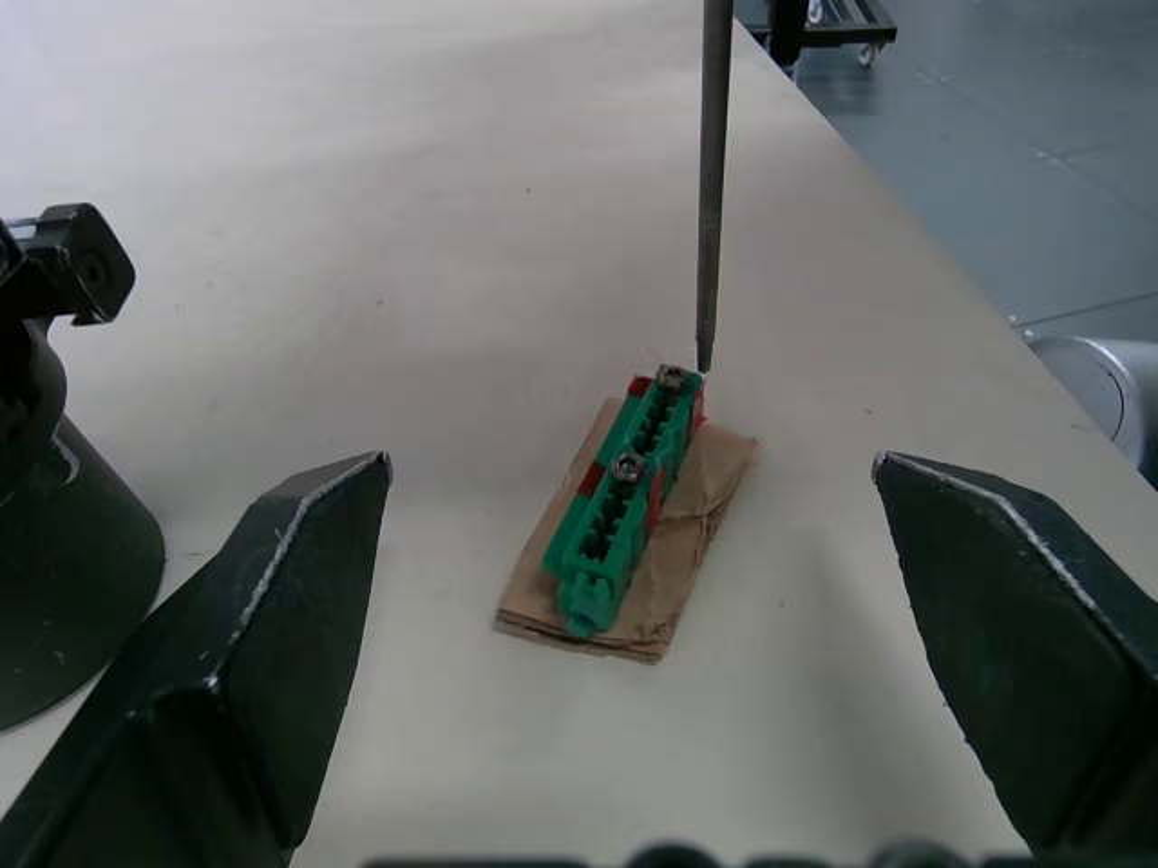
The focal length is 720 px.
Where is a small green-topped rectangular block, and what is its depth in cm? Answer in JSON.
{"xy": [592, 556], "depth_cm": 10.8}
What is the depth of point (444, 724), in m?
0.102
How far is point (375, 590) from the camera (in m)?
0.117
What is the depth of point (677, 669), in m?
0.105
